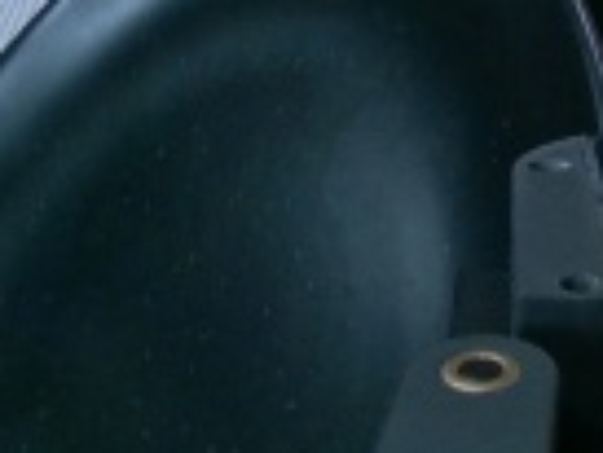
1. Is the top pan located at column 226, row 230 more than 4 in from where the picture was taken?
Yep
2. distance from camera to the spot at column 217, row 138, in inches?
About 8.5 in
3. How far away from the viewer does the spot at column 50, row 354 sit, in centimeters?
About 23.6 cm
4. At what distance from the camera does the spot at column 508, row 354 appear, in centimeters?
About 7.0 cm
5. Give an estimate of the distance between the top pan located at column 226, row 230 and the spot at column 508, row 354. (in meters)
About 0.141 m
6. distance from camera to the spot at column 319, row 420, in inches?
About 6.8 in
